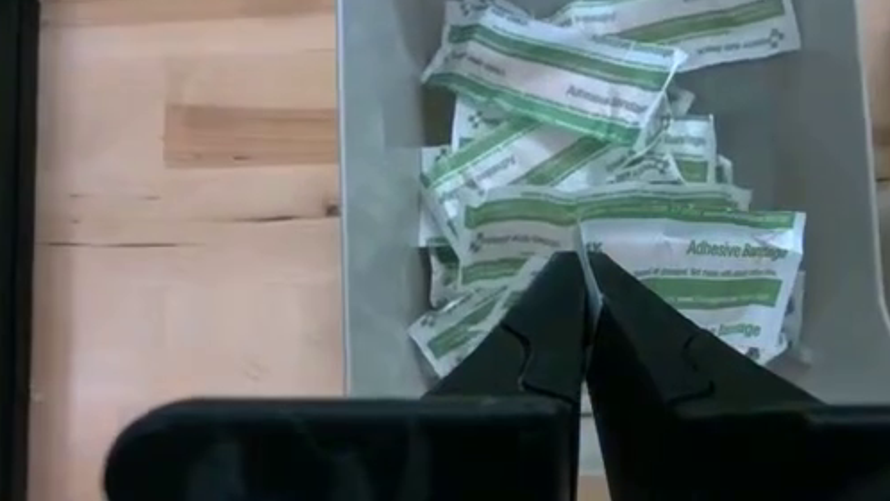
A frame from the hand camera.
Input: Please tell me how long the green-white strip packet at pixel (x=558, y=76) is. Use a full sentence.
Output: From one end to the other, the green-white strip packet at pixel (x=558, y=76) is roughly 3.0 inches.
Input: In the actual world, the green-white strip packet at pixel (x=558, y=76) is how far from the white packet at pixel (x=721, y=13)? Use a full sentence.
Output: From the green-white strip packet at pixel (x=558, y=76) to the white packet at pixel (x=721, y=13) it is 2.2 inches.
